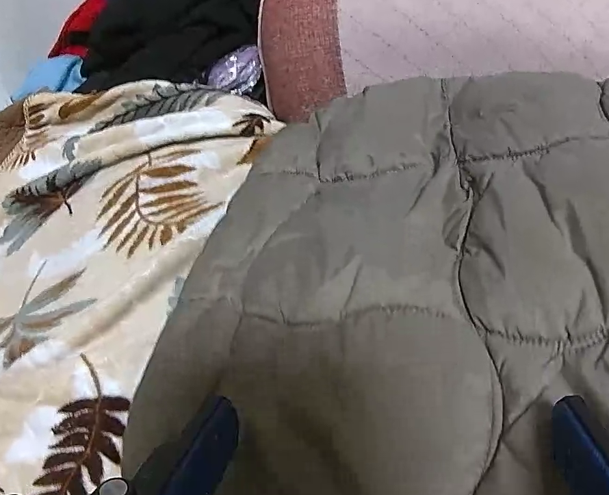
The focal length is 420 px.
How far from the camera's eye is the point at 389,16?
36.6cm

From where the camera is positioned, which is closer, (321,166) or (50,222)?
(321,166)

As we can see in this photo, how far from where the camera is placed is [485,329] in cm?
12.2

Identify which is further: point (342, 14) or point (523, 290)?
point (342, 14)

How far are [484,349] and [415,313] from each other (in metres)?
0.026

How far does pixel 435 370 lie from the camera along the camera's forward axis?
11.8 centimetres

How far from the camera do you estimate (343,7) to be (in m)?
0.378

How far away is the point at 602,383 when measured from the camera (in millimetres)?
94

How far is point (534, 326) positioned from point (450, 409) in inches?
1.49

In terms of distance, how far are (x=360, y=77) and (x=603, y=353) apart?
1.205 ft

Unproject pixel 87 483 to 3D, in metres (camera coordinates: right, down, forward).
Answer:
(-0.139, 0.132, 0.200)

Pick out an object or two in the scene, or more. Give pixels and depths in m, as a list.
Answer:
- pink cushion [535, 25]: 0.328 m
- quilted jacket [467, 305]: 0.130 m
- leaf-print blanket [55, 272]: 0.352 m

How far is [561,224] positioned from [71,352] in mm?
306

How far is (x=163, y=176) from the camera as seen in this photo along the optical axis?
1.284 ft

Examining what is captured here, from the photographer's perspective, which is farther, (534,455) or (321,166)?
(321,166)

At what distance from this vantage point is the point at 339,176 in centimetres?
20.0

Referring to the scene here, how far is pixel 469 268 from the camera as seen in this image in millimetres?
140

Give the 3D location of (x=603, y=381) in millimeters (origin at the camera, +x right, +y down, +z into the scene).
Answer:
(85, 38, 94)
